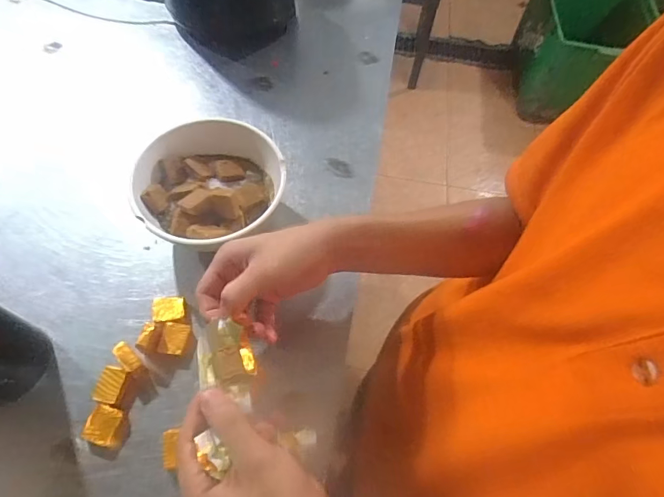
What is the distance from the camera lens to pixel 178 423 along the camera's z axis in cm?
38.2

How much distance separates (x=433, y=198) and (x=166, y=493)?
5.183 feet

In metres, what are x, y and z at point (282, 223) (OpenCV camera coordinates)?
(-0.055, -0.029, 0.483)

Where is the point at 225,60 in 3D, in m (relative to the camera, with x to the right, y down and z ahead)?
(-0.150, -0.266, 0.605)

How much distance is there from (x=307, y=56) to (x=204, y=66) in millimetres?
145

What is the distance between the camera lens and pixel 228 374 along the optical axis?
31.0 centimetres

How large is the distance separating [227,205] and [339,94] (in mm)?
254

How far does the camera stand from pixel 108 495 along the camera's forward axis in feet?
1.163

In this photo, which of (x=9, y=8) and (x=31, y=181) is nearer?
(x=31, y=181)

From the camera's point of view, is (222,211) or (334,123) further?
(334,123)

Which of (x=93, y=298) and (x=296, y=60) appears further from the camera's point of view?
(x=296, y=60)

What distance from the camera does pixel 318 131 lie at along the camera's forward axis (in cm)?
54.8

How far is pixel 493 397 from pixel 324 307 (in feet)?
0.610

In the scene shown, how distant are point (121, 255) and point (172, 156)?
0.394 feet

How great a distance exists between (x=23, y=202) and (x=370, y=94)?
17.51 inches

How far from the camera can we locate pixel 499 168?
187.0 centimetres

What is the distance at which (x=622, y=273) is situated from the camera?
0.230 meters

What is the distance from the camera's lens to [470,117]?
6.656 ft

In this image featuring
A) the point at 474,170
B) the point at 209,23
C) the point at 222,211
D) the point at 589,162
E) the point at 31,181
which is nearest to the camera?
the point at 589,162

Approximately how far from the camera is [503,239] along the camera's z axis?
413 mm

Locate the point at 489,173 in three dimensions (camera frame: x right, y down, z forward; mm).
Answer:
(678, -321, 1837)

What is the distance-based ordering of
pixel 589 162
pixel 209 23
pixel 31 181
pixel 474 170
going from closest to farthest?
pixel 589 162 → pixel 31 181 → pixel 209 23 → pixel 474 170

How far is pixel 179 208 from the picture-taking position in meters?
0.429
